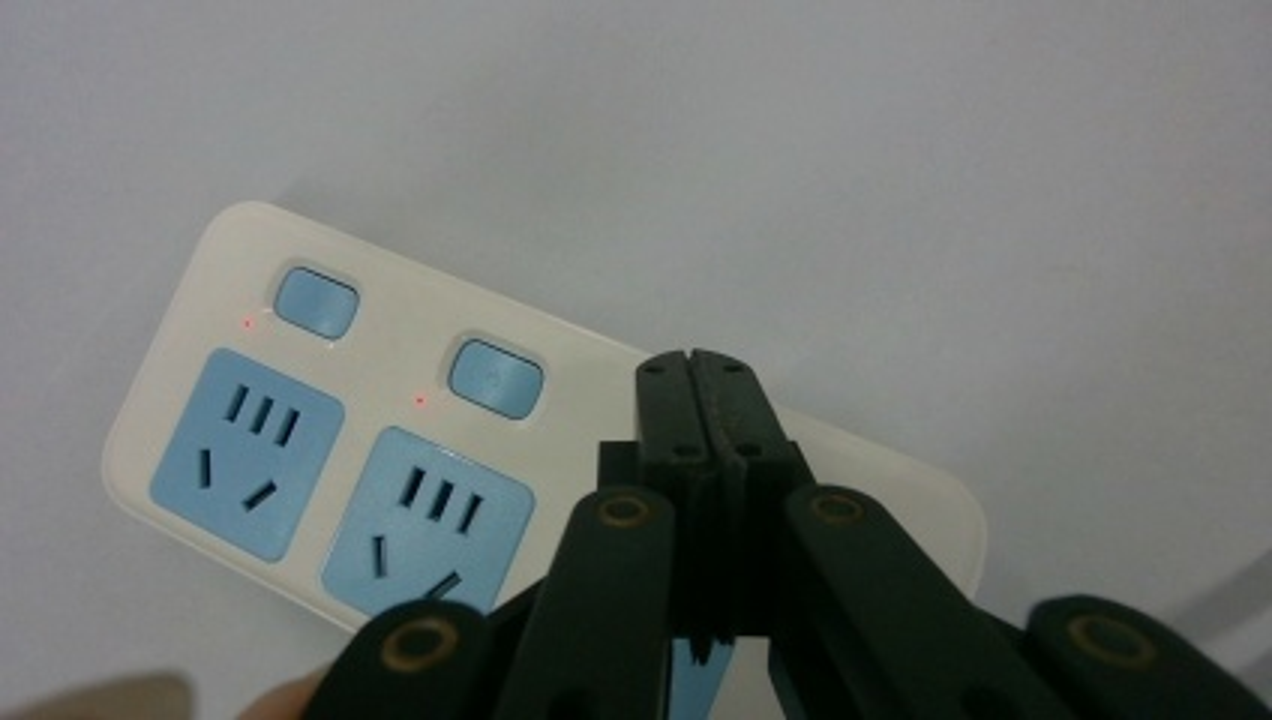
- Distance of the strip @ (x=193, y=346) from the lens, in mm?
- approx. 137 mm
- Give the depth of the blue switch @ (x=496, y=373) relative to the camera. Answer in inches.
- approx. 5.0 in
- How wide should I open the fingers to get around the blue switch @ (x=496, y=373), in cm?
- approx. 1.2 cm
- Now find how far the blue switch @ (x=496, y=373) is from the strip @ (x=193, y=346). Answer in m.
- approx. 0.068 m
